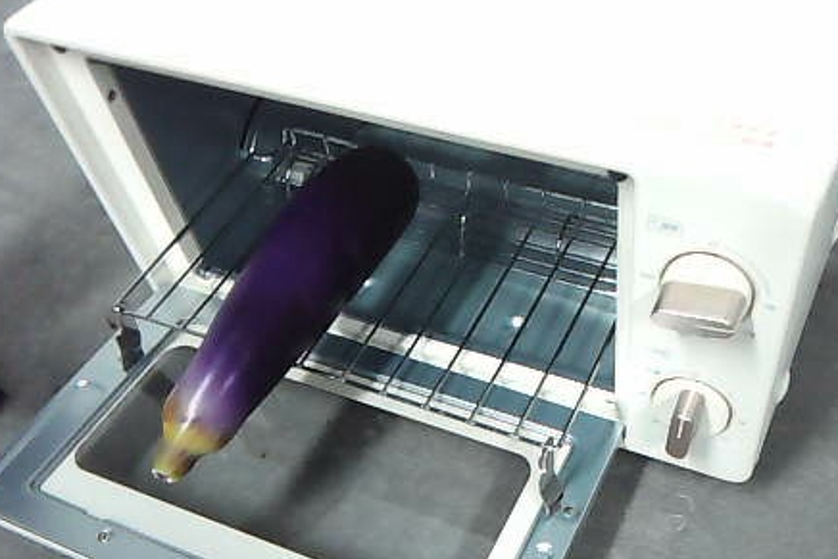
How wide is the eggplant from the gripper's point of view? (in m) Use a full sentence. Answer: For the eggplant, the width is 0.047 m.
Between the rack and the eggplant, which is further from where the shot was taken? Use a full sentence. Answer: Between the eggplant and the rack, the more distant from the lens is the rack.
